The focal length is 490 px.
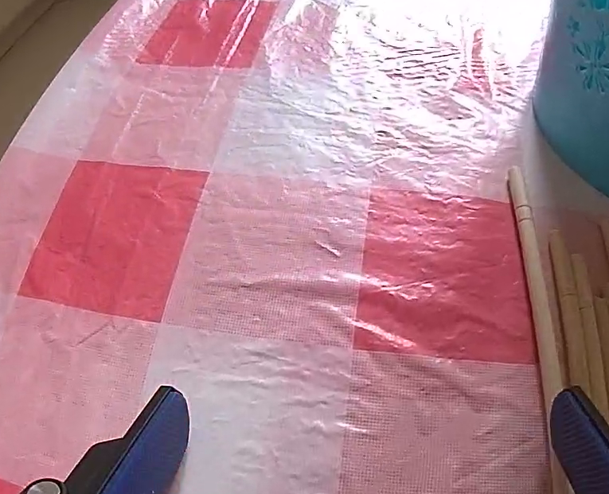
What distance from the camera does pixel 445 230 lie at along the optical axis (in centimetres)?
14.7

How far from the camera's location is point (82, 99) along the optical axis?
18.4 cm

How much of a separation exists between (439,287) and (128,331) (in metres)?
0.091

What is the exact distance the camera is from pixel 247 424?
119 millimetres

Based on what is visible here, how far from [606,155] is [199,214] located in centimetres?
13.7

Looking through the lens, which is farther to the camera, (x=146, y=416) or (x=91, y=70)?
(x=91, y=70)

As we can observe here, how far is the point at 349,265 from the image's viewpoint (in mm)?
142

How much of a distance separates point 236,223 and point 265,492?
0.080 m

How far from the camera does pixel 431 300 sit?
0.442 ft

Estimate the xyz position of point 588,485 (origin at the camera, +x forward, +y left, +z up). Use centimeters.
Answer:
(8.0, -5.8, -5.0)

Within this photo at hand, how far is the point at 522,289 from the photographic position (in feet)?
0.441

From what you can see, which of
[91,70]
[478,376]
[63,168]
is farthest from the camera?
[91,70]

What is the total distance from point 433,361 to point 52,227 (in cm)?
13.1

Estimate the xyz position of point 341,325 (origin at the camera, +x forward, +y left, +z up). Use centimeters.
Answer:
(13.2, -1.0, -2.1)

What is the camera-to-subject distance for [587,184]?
155 millimetres

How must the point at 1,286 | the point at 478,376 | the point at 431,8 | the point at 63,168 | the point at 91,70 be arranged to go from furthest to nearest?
the point at 431,8, the point at 91,70, the point at 63,168, the point at 1,286, the point at 478,376

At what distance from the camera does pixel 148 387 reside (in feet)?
0.410

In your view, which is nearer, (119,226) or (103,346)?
(103,346)

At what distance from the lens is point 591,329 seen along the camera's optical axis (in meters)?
0.124

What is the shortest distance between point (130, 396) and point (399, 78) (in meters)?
0.152

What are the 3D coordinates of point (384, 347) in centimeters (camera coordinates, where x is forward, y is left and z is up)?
(12.8, -2.1, -2.7)

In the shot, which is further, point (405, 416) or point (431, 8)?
point (431, 8)

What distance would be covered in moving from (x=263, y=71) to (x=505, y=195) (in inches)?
4.22
